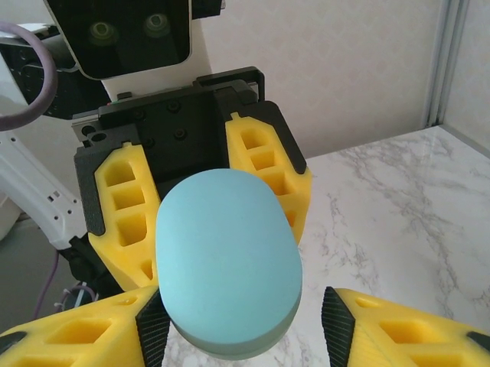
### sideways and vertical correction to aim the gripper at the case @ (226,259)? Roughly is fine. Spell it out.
One centimetre to the left, two centimetres up

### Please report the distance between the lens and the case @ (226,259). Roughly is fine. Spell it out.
Eight centimetres

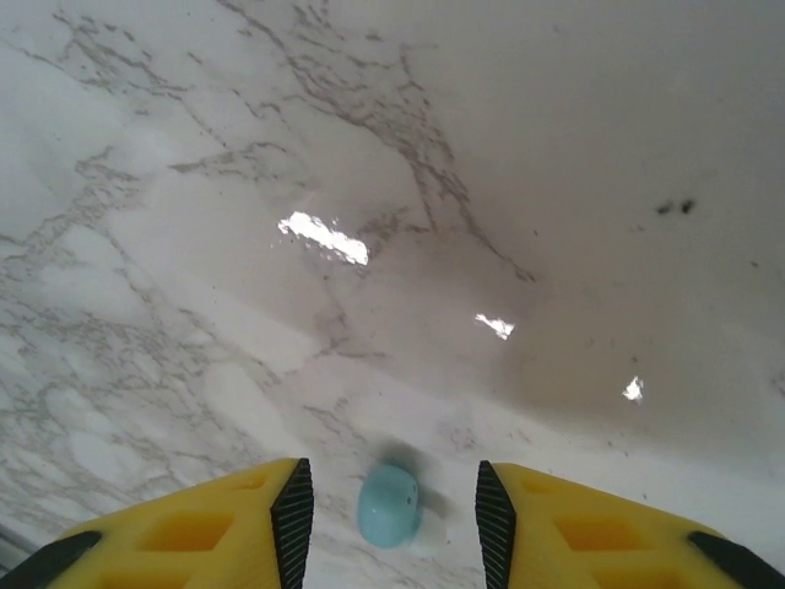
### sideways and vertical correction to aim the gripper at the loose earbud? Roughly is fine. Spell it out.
Zero centimetres to the left, two centimetres down

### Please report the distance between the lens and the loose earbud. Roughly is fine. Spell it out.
Eleven centimetres

